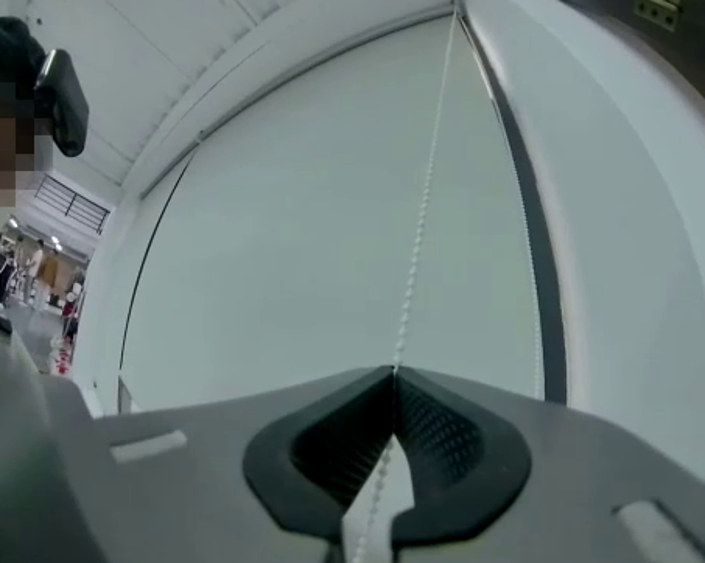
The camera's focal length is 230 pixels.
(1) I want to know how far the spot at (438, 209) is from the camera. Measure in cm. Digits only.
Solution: 33.6
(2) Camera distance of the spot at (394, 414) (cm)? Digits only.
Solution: 10.4
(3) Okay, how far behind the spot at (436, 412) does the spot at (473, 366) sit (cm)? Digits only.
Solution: 18.2
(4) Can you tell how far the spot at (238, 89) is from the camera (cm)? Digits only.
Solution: 107.1
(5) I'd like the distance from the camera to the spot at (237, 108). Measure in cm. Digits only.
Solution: 117.0
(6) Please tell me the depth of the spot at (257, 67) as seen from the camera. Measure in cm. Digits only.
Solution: 93.5
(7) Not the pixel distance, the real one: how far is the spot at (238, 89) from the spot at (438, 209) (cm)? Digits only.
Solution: 146.7
